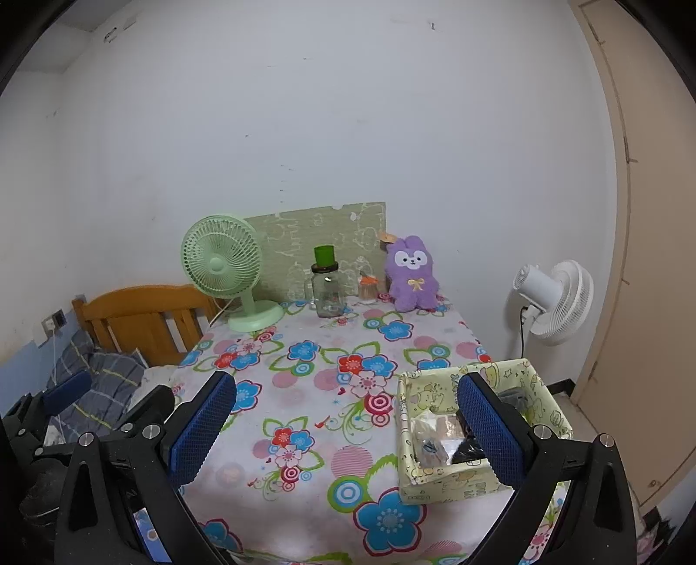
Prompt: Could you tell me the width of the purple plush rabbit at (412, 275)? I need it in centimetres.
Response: 12.4 cm wide.

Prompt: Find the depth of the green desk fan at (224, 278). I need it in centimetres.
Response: I'd estimate 58.7 cm.

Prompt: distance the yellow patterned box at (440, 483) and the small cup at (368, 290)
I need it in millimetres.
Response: I'd say 586 mm.

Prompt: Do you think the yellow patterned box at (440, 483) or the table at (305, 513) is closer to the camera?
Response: The yellow patterned box is closer to the camera.

